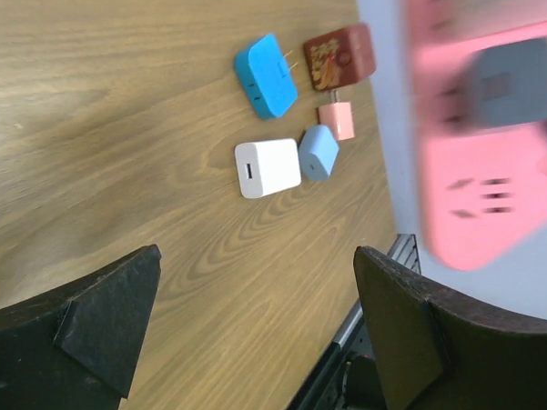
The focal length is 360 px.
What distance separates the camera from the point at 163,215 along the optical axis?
244 millimetres

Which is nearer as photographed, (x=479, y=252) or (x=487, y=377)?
(x=487, y=377)

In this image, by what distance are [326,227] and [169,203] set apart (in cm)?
22.3

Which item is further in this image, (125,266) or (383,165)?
(383,165)

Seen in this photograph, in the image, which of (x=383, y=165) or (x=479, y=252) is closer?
(x=479, y=252)

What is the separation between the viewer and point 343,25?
0.47 meters

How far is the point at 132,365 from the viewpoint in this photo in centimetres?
12.1

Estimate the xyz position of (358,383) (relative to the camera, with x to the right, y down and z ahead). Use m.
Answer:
(0.100, 0.210, 0.412)

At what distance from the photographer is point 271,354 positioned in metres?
0.34

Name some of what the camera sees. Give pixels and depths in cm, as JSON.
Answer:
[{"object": "grey plug", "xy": [505, 82], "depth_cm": 11.7}, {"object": "socket", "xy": [474, 164], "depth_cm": 14.7}]

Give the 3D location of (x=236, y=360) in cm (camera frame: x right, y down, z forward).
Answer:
(-3.2, 13.2, 29.6)

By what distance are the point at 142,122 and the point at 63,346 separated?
180mm

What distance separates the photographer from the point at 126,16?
8.92 inches

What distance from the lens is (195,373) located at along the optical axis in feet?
0.86

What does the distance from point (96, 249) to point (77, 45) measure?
4.61 inches

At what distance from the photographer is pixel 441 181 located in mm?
152

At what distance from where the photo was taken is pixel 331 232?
436 millimetres

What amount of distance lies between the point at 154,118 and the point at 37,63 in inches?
2.82
